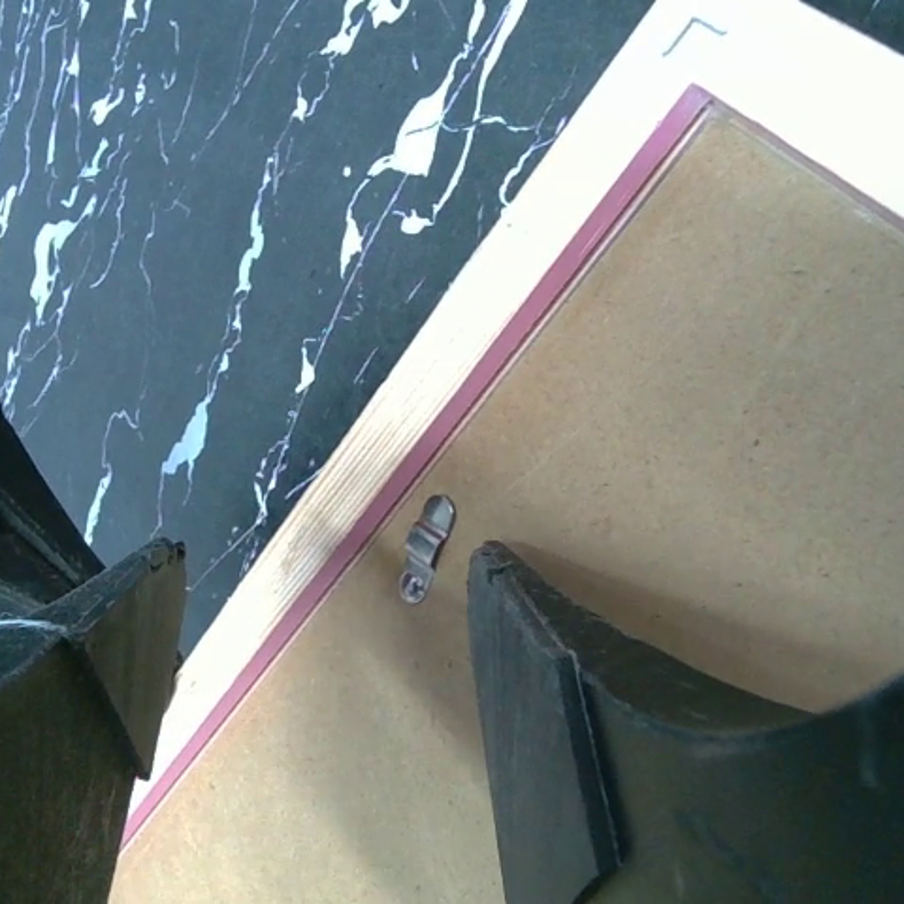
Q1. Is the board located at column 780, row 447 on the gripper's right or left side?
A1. right

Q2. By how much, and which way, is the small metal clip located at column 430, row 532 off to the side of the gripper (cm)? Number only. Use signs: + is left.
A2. -2

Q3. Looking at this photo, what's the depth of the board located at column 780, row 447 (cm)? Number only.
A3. 12

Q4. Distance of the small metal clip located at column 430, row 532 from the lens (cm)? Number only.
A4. 16

